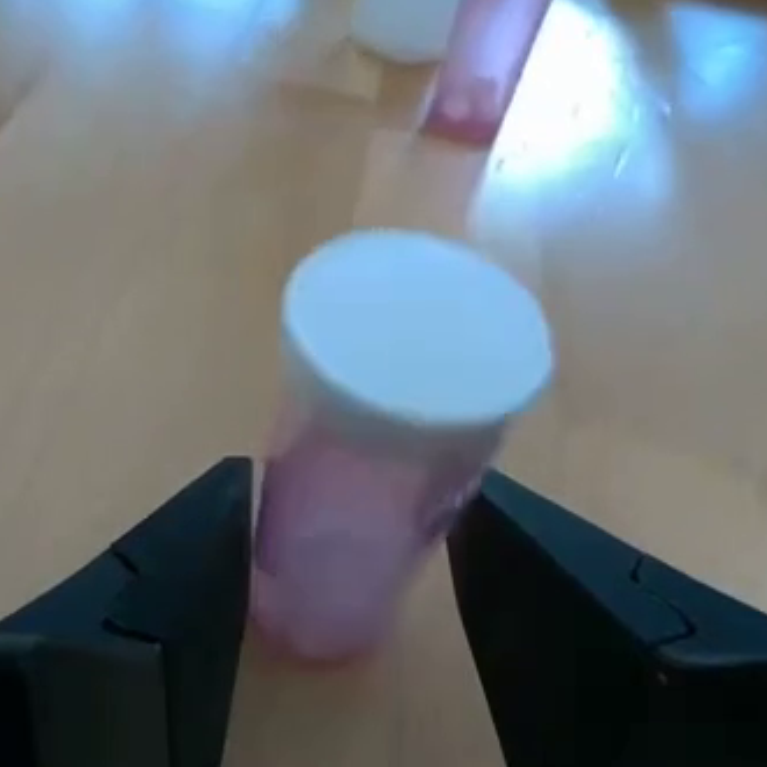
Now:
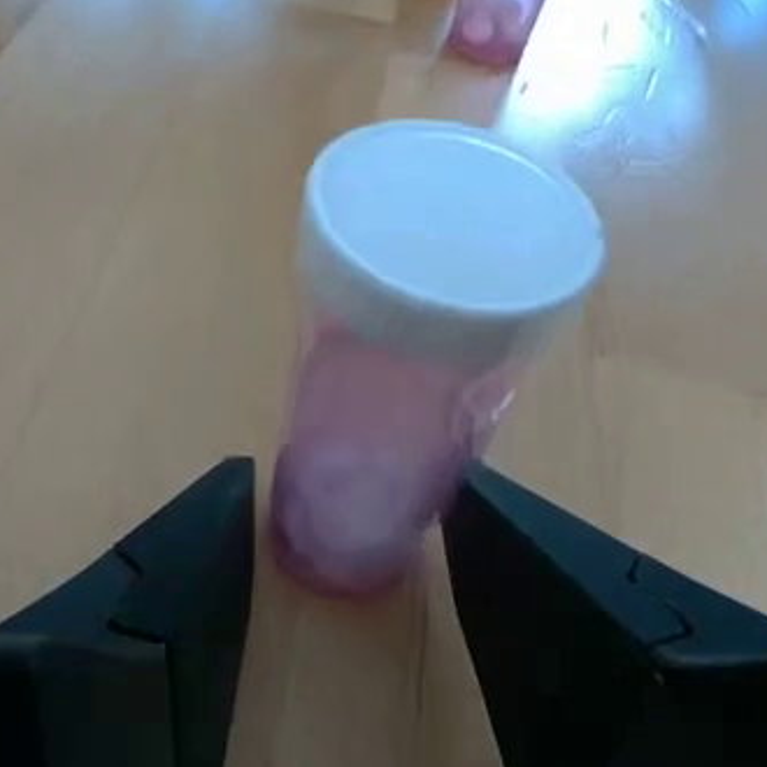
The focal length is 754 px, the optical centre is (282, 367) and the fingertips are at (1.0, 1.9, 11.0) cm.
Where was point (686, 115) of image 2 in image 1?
[654, 190]
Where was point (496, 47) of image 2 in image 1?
[473, 125]
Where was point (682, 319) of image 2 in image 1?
[647, 388]
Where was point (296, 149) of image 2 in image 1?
[285, 222]
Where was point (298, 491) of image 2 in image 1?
[279, 561]
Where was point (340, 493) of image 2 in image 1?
[319, 566]
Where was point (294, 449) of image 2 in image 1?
[274, 519]
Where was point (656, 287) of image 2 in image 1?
[623, 356]
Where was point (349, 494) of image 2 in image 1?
[327, 566]
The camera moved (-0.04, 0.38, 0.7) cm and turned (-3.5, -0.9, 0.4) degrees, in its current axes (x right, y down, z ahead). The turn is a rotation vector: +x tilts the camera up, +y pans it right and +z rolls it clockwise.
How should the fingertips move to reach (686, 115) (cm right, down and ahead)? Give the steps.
Match in image 1: (654, 190)
Lens distortion: small, but the parallax is too slight for a reliable depth
Estimated depth ≈ 20.4 cm
Right of the camera ≈ 11.1 cm
Down from the camera ≈ -6.9 cm
From the fingertips = (right, down, depth) − fingertips = (11.1, -6.9, 20.4) − (1.0, 1.9, 11.0) = (10.1, -8.8, 9.4) cm
Between the fingers? no
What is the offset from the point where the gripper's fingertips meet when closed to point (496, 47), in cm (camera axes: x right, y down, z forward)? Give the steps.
Match in image 1: (473, 125)
Lens distortion: small
Without the rotation = (473, 125) rotated by (3.5, 0.9, -0.4) degrees = (488, 71)
Shift in y = 71 − 47 = 24 px
Pixels from centre = 71 − 367 = -296 px
Depth = (focal length × move down − pixels from centre × move ahead) / shift = (754 × 0.38 − (-296) × 0.7) / 24 = (286.52 − (-207.2)) / 24 = 493.72 / 24 = 20.6 cm
Right of the camera = (x − centre x) × depth / focal length = (496 − 282) × 20.6 / 754 = 5.8 cm
Down from the camera = (y − centre y) × depth / focal length = (47 − 367) × 20.6 / 754 = -8.7 cm
From the fingertips = (right, down, depth) − fingertips = (5.8, -8.7, 20.6) − (1.0, 1.9, 11.0) = (4.8, -10.6, 9.6) cm
Between the fingers? no
